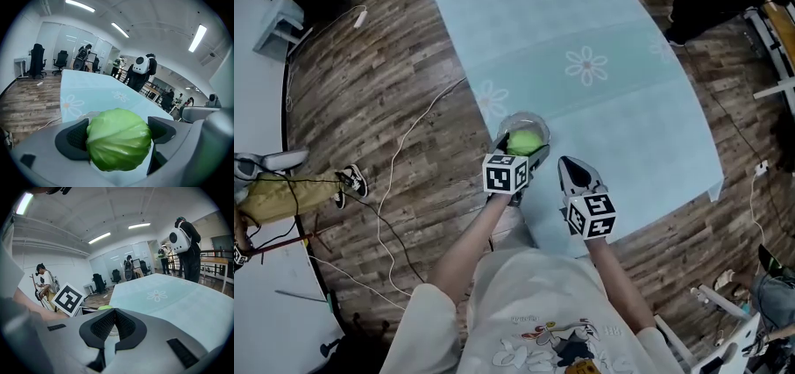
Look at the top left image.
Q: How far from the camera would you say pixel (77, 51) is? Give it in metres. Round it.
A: 2.1 m
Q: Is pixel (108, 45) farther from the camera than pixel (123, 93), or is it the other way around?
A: pixel (108, 45)
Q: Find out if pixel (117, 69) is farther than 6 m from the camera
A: no
